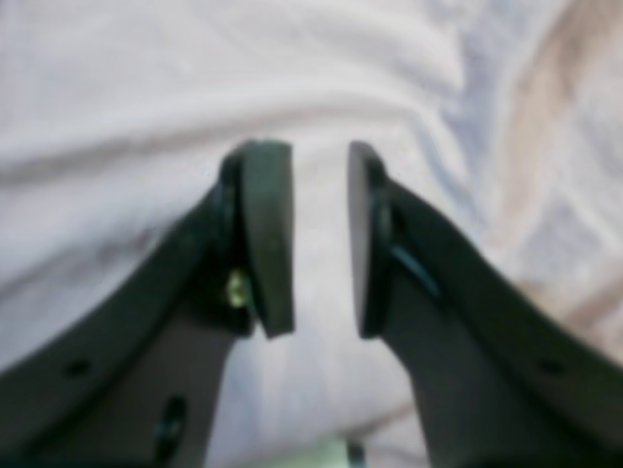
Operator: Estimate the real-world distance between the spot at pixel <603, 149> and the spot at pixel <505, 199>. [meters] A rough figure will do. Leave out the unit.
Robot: 0.05
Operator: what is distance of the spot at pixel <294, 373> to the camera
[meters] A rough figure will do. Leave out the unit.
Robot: 0.18
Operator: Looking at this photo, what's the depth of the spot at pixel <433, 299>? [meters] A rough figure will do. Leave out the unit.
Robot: 0.07
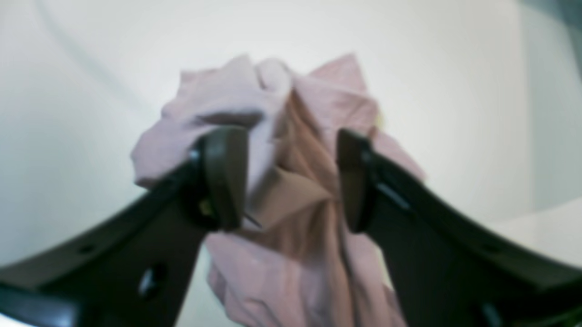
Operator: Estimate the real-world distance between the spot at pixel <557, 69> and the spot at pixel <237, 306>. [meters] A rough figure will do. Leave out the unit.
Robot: 0.46
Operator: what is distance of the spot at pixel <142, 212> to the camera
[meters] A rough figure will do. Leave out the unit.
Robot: 0.07
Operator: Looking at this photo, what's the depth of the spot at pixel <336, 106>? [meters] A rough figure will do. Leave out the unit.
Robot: 0.24
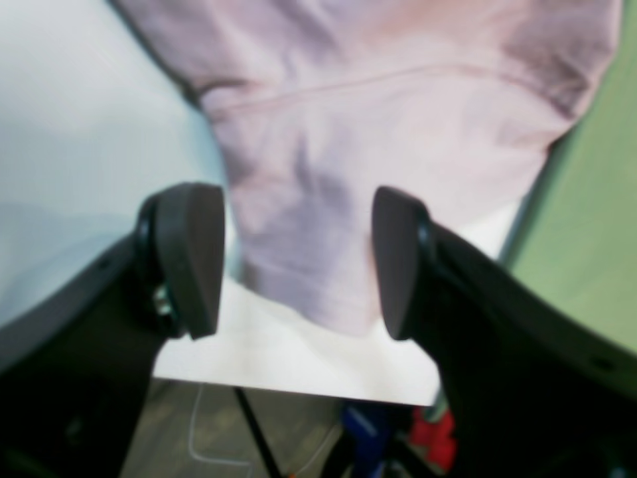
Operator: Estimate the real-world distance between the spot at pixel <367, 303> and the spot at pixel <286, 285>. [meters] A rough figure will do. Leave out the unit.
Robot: 0.05
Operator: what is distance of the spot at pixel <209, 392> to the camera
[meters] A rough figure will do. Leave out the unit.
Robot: 0.99
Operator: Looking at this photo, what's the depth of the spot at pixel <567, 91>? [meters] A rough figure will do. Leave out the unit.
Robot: 0.21
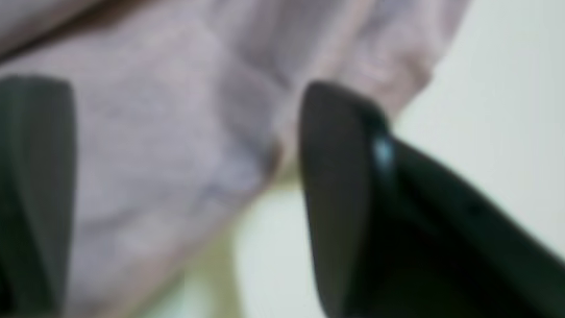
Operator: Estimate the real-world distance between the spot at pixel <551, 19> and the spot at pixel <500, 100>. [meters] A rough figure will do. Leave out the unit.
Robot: 0.03
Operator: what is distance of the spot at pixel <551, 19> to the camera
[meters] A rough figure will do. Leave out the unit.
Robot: 0.20
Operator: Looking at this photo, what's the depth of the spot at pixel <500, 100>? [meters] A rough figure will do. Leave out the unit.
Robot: 0.19
